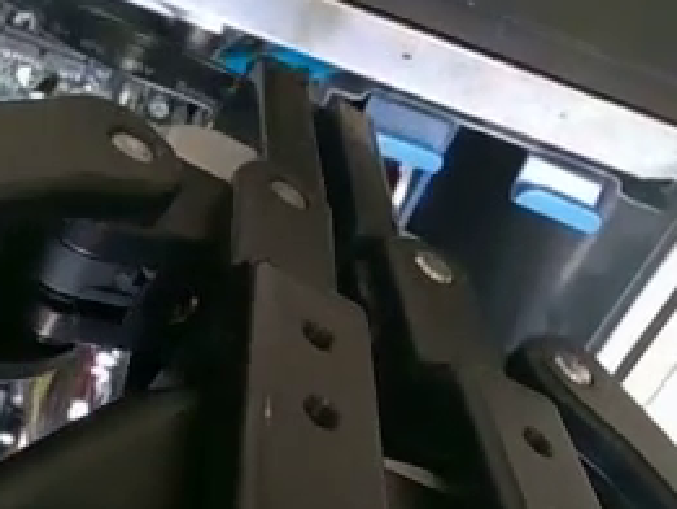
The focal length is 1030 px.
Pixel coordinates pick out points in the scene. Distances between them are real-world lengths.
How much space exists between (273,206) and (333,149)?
0.120 ft

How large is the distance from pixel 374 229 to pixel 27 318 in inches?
1.87

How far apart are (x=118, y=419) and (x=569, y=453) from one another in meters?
0.043

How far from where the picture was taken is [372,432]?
8.8cm

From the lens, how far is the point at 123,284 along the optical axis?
109 millimetres

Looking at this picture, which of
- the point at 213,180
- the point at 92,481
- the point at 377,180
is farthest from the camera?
the point at 377,180

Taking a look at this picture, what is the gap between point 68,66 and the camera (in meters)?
0.347

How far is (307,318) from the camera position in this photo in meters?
0.097

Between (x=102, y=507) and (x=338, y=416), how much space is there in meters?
0.021

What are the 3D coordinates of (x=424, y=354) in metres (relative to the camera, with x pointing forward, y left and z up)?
(0.111, -0.009, -0.010)

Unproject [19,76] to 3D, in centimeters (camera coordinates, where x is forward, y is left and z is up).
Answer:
(35.3, 11.3, 6.3)

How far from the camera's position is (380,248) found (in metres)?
0.129

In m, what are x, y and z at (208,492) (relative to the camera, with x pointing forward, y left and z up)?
(0.080, 0.010, -0.018)

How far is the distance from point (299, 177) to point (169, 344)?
2.8cm

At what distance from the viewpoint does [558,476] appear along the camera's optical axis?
9.5cm

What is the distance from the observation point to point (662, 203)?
0.647 feet

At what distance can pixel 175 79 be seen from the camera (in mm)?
344

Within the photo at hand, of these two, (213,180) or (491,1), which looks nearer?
(213,180)

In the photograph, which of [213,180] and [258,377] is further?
[213,180]

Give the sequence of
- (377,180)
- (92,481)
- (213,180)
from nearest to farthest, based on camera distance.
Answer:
(92,481) → (213,180) → (377,180)

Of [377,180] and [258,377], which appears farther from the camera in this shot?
[377,180]

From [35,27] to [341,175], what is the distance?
22.7cm

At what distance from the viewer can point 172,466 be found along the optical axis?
0.083 metres
